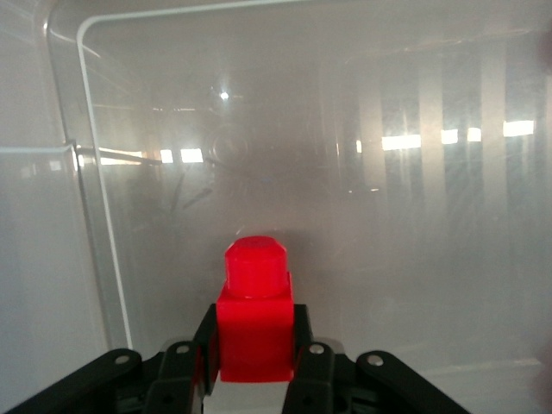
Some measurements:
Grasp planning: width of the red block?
Approx. 1.2 inches.

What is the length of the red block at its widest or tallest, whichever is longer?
Approx. 2.3 inches.

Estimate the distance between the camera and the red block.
Approx. 5.2 inches.

